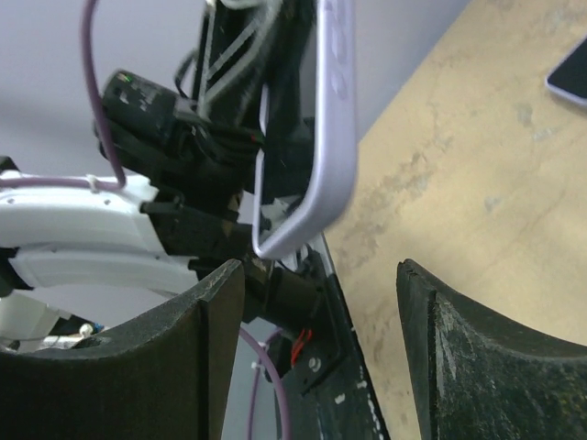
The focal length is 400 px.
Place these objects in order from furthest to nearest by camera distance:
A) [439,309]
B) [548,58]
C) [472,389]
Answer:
[548,58]
[439,309]
[472,389]

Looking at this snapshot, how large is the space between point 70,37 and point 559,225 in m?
0.64

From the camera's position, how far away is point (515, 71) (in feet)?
1.27

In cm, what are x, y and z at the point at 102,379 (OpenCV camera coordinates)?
(-2.6, 2.2, 5.5)

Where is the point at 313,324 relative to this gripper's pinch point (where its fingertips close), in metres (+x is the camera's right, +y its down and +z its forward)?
(0.012, 0.099, 0.297)

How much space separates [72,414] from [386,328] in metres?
0.33

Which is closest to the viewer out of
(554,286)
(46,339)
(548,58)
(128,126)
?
(554,286)

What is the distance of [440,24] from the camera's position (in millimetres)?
591

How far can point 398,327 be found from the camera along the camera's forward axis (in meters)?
0.35

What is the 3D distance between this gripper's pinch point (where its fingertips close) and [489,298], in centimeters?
18.9

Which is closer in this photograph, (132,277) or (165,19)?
(132,277)

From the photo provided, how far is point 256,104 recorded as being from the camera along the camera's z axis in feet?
0.66

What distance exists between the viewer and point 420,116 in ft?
1.67

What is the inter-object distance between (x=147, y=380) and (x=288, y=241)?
6.9cm

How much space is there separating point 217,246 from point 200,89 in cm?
16.8

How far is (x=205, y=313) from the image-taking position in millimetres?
100

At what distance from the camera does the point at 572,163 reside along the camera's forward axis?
27.4cm

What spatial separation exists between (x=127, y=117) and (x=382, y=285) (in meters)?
0.27

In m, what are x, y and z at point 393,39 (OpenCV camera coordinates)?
(0.153, -0.275, 0.601)

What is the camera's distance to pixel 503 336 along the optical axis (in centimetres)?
7.3

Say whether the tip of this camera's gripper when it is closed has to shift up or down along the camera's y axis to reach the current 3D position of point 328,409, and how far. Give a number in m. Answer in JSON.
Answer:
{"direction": "down", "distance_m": 0.157}

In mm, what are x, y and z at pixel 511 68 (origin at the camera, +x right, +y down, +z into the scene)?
(224, -156, 393)

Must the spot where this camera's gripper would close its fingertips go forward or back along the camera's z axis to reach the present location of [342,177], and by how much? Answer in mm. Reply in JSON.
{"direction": "back", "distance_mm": 45}

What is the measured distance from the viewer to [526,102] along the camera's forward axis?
1.140 feet

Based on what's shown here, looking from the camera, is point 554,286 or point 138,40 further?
point 138,40

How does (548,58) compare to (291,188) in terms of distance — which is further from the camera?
(548,58)

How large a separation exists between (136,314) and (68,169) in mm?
431
